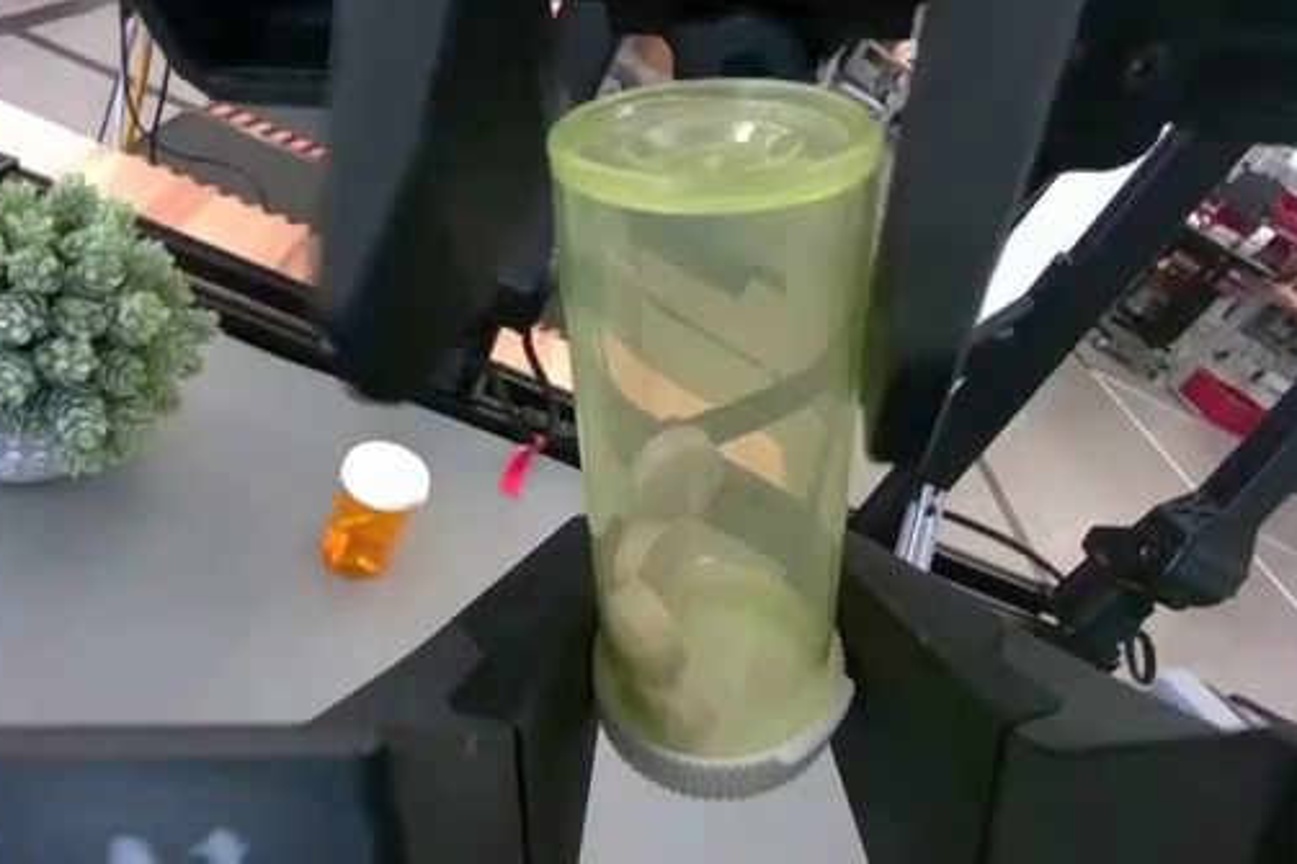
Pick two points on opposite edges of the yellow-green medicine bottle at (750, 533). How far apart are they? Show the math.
Physical size: about 6.6 cm
Endpoints: (713, 81), (771, 788)
Size in the image = sqrt((771 - 713)^2 + (788 - 81)^2) = 709 px
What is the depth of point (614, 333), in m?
0.065
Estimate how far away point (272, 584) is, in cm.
42.9
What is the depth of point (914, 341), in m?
0.053
